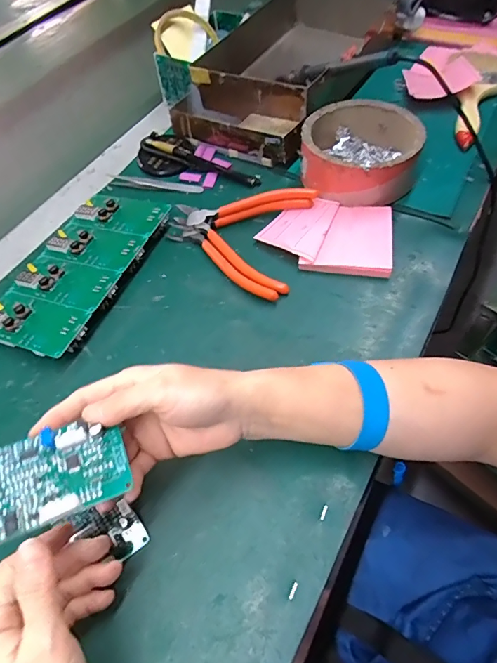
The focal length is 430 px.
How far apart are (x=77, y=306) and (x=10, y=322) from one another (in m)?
0.058

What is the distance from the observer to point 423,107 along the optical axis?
1.725ft

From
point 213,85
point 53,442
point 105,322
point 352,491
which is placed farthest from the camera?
point 213,85

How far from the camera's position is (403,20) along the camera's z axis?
0.606 metres

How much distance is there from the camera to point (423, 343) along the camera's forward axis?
14.28 inches

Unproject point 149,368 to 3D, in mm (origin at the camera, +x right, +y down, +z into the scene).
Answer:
(-62, 23, 270)

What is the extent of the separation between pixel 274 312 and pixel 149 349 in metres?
0.117

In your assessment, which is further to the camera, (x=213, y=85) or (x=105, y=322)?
(x=213, y=85)

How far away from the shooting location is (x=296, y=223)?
0.438 metres

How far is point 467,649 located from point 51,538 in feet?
1.141

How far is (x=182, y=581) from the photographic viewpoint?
0.284m

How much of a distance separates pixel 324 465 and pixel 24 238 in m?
0.391

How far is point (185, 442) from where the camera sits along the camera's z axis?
0.282 m

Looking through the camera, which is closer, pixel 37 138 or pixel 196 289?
pixel 196 289

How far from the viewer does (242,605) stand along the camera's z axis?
0.269 meters

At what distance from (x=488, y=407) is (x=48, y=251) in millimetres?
412

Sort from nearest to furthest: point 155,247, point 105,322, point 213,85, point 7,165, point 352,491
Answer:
point 352,491
point 105,322
point 155,247
point 213,85
point 7,165

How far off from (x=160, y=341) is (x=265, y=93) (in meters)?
0.308

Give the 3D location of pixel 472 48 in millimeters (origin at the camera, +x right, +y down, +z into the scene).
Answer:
(299, -377, 578)

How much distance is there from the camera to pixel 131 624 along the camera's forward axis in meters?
0.272

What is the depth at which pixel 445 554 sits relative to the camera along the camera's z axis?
1.365 ft

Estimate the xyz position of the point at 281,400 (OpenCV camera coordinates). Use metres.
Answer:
(0.021, 0.044, 0.276)
